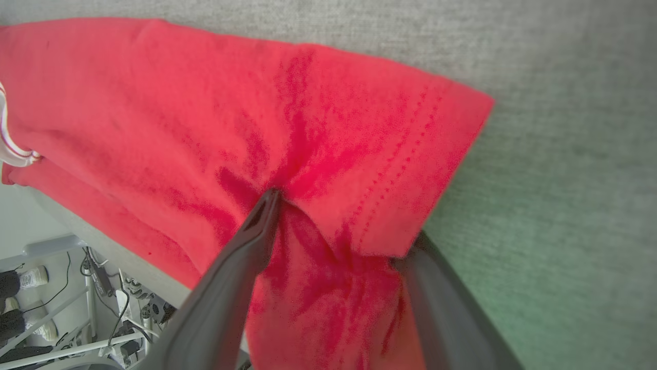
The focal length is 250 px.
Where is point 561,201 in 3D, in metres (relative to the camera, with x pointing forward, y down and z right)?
(0.060, 0.005, 0.058)

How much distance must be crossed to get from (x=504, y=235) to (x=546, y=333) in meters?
0.03

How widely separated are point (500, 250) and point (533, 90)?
0.143 feet

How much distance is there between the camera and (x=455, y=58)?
0.208 ft

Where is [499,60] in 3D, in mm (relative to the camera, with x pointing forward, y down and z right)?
(59, -30, 42)

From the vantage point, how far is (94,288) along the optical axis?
106.4 centimetres

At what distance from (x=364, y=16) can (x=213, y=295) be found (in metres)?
0.09

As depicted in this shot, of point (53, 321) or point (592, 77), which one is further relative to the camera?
point (53, 321)

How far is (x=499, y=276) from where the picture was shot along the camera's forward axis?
7.3cm

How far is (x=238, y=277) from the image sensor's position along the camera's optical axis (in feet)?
0.23

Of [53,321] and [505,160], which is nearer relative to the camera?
[505,160]

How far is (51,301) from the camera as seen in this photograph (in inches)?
38.46

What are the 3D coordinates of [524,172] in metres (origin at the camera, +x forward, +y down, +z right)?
(0.063, -0.003, 0.051)

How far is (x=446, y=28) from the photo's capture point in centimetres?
6.2

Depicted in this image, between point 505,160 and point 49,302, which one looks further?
point 49,302

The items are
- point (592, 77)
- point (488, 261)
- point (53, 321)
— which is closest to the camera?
point (592, 77)

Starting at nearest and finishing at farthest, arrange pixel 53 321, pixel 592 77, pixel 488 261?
1. pixel 592 77
2. pixel 488 261
3. pixel 53 321

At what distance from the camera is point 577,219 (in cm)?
5.9

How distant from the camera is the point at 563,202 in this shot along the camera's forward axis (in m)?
0.06

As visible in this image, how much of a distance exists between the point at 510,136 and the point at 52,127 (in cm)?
26.3

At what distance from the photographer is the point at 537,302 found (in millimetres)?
69

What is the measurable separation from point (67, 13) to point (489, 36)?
23.0cm
